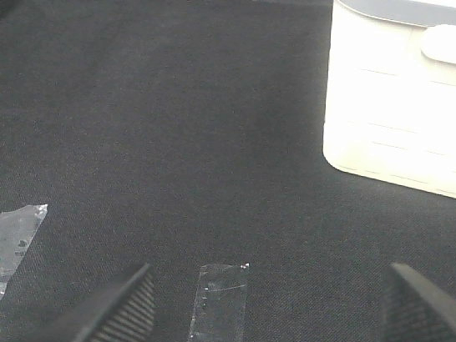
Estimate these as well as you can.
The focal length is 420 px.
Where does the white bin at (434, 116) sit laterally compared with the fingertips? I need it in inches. right by 5.7 in
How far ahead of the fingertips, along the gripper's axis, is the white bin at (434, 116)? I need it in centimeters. 24.5 cm
